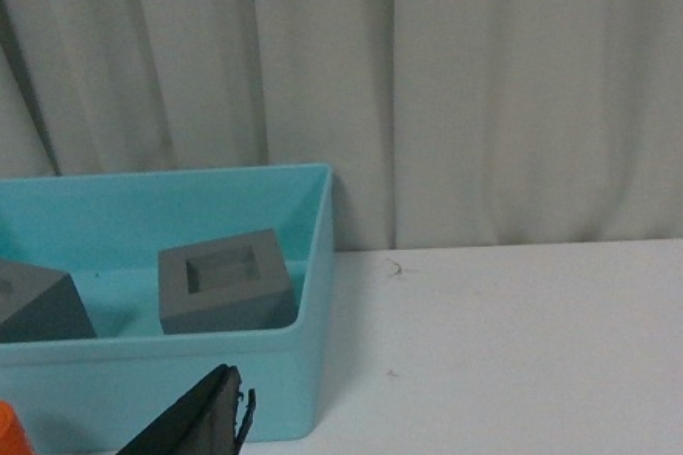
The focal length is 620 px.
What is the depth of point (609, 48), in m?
0.521
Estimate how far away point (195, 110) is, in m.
0.527
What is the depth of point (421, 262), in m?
0.597
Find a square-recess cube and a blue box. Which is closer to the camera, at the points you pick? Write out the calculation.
Square-recess cube: pixel (222, 283), depth ≈ 45.1 cm
Blue box: pixel (82, 395), depth ≈ 37.7 cm
Depths: 37.7 < 45.1
Answer: blue box
